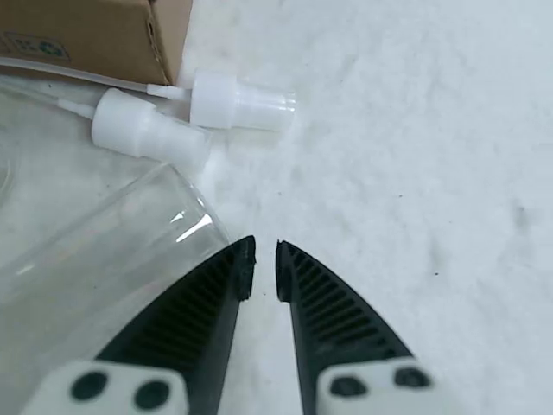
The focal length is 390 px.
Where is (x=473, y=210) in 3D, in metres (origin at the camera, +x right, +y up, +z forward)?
(0.084, -0.001, 0.173)

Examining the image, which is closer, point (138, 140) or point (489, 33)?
point (138, 140)

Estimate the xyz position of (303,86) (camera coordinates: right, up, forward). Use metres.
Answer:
(0.009, 0.057, 0.181)

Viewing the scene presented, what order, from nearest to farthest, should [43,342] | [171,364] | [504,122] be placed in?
[171,364], [43,342], [504,122]

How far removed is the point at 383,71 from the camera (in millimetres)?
190

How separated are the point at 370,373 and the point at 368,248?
87 mm

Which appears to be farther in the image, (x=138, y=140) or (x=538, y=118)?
(x=538, y=118)

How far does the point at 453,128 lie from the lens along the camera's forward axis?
0.184 meters

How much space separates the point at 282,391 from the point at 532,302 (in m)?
0.111

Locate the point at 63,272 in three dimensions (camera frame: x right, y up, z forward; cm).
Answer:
(-8.2, -2.4, 14.6)

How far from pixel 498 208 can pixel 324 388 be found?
13.8 centimetres

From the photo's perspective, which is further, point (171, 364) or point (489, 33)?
point (489, 33)

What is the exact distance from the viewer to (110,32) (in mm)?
132

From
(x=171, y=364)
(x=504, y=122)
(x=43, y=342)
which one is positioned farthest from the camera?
(x=504, y=122)

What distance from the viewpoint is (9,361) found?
136 millimetres

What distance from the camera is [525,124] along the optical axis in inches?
7.50

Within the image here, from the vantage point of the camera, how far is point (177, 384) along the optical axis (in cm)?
7.5

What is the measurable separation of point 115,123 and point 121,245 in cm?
4.6

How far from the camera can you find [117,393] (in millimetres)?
71

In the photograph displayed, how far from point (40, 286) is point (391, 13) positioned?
20.4cm

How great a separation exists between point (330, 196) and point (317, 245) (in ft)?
0.074

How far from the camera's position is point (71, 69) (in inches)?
6.08

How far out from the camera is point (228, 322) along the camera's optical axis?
0.112 meters
